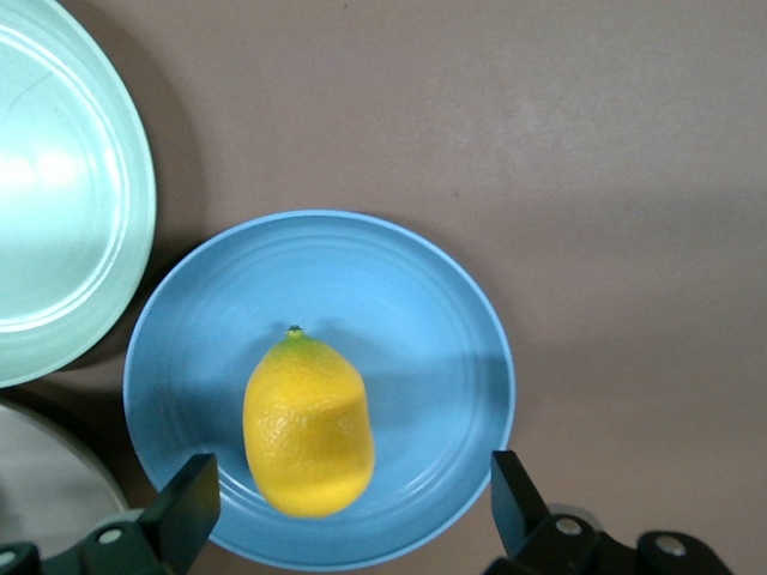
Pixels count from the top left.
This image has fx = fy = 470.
true width of the lemon:
56 mm
longest extent of the lemon:
86 mm
the lemon depth:
196 mm
